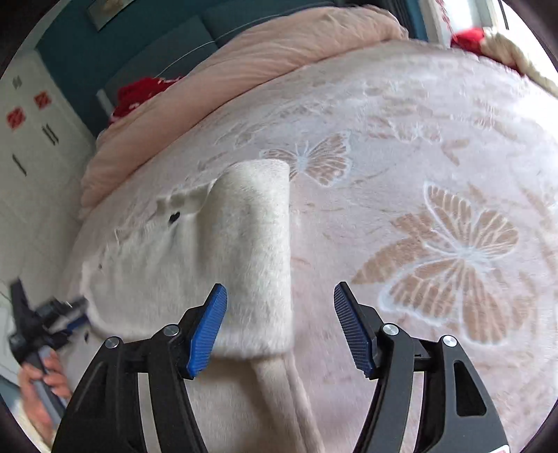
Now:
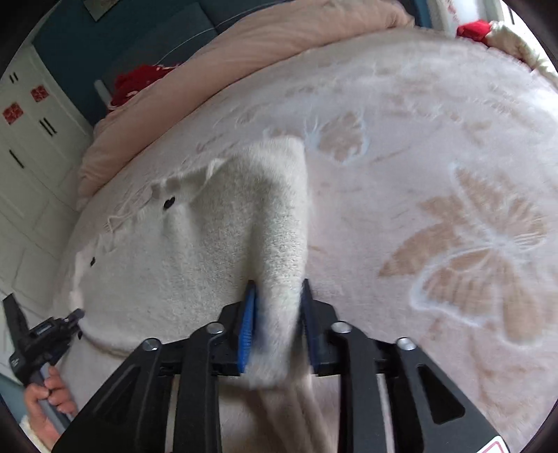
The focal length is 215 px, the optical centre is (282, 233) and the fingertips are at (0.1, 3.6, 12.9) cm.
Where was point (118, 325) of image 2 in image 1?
[130, 322]
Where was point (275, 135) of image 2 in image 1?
[269, 157]
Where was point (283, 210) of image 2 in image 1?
[266, 225]
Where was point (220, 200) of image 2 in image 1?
[218, 216]
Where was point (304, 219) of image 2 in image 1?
[286, 233]
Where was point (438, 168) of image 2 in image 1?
[413, 187]
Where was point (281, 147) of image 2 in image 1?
[268, 166]
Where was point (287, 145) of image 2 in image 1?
[273, 164]
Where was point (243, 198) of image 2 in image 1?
[236, 214]
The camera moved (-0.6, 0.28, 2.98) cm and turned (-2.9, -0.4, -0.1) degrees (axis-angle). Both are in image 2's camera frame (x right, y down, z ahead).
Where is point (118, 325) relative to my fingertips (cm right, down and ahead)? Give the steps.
In image 1: (130, 322)
Lens distortion: too large to triangulate
Depth ≈ 17.2 cm
Right of the camera ≈ -18.4 cm
Down from the camera ≈ 10.3 cm
Offset = (right, down, depth) − fingertips = (-18.4, 10.3, 17.2) − (0.1, 3.6, 12.9) = (-18.5, 6.7, 4.3) cm
Would closing now pinch that exact spot? no
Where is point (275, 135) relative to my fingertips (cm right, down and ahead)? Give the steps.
In image 1: (269, 157)
Lens distortion: too large to triangulate
Depth ≈ 24.6 cm
Right of the camera ≈ -0.9 cm
Down from the camera ≈ -12.2 cm
Offset = (right, down, depth) − fingertips = (-0.9, -12.2, 24.6) − (0.1, 3.6, 12.9) = (-1.0, -15.8, 11.7) cm
Would closing now pinch that exact spot? no
